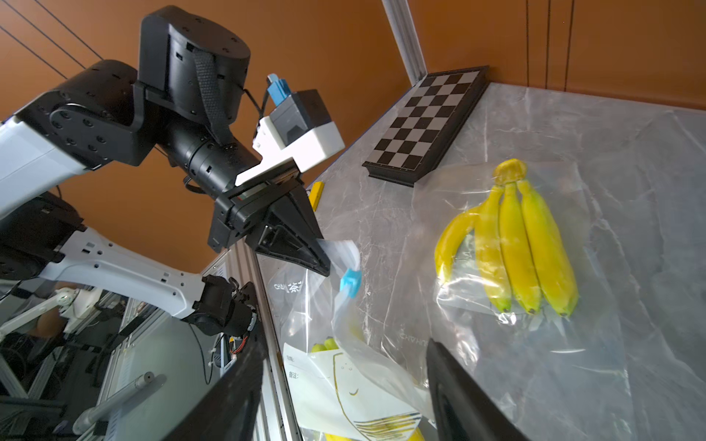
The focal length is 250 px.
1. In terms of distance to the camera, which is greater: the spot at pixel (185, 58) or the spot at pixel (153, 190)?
Probably the spot at pixel (153, 190).
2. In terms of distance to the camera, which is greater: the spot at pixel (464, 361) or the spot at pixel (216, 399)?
Probably the spot at pixel (464, 361).
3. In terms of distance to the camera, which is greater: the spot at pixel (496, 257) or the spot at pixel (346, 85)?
Probably the spot at pixel (346, 85).
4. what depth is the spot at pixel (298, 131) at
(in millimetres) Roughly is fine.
I'd estimate 171 mm.
